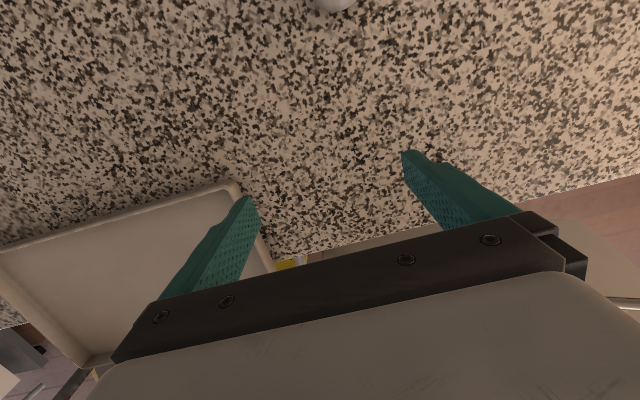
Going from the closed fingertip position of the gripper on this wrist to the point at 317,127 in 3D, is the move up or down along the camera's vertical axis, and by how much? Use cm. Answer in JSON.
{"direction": "up", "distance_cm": 8.8}

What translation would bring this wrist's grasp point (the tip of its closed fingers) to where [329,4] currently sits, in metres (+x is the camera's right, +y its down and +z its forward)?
(0.004, -0.186, 0.071)

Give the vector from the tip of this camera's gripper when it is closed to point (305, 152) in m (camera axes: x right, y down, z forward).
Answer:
(-0.025, -0.058, 0.171)

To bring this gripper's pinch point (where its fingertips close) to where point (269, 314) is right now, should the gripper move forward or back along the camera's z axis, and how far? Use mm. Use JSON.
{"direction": "back", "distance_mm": 122}

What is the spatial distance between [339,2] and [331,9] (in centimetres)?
3.4

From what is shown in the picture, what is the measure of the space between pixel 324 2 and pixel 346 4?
0.079 ft

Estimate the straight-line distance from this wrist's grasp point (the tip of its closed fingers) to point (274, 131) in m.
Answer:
0.191

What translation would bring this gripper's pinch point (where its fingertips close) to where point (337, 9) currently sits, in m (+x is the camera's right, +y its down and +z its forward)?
(0.014, -0.195, 0.091)

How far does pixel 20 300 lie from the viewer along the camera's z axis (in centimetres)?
44.9

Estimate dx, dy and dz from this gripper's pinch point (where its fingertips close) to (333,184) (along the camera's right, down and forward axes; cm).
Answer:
(1.5, -1.5, 19.1)

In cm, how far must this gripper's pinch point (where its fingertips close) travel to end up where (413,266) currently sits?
12.5

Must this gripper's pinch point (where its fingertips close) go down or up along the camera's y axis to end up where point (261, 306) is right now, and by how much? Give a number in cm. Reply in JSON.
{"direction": "down", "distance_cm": 3.5}

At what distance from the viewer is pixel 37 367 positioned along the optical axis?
5.378 feet

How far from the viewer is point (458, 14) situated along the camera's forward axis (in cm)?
28.9

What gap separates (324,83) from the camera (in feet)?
1.048

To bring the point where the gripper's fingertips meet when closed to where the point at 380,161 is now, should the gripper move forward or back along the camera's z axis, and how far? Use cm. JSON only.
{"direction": "forward", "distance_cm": 17.6}

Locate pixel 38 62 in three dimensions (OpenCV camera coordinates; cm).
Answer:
(-33.7, -16.5, 31.1)

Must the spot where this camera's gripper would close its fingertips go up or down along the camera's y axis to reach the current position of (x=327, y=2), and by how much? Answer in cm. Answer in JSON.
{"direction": "up", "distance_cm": 18.3}

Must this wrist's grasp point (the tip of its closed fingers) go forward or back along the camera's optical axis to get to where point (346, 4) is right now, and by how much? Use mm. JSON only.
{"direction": "forward", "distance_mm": 77}

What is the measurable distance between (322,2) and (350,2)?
1.14 inches
